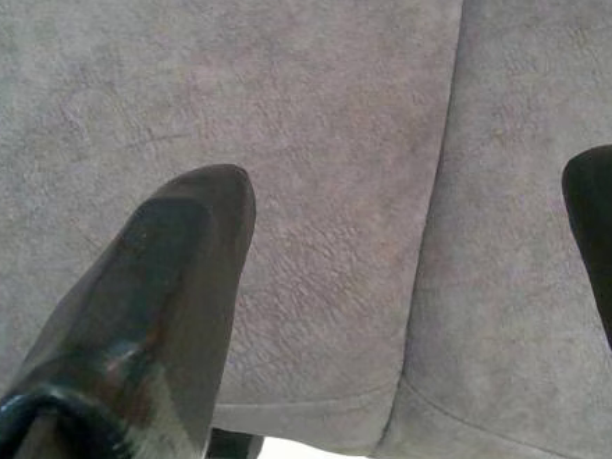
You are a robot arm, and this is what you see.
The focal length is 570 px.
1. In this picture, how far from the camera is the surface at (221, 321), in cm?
8.0
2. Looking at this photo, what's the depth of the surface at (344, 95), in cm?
24.8
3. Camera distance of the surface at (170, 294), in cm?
6.2
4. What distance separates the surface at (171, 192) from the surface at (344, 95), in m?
0.181
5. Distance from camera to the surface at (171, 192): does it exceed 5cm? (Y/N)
Y
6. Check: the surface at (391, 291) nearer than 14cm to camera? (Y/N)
N
